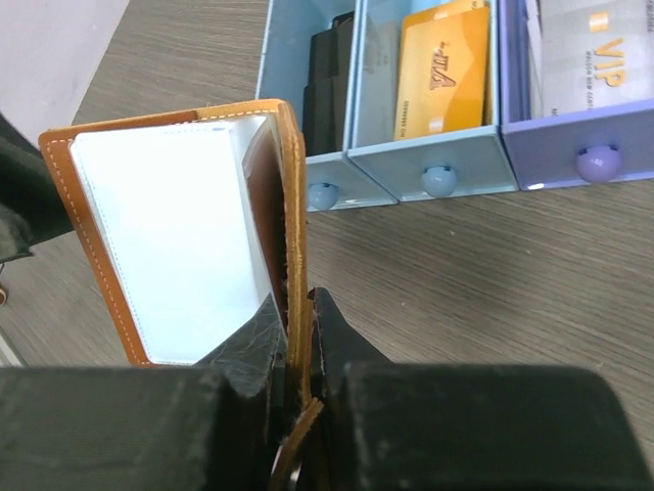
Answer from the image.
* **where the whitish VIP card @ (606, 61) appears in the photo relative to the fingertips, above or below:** above
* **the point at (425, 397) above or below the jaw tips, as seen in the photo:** below
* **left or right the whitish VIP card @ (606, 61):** right
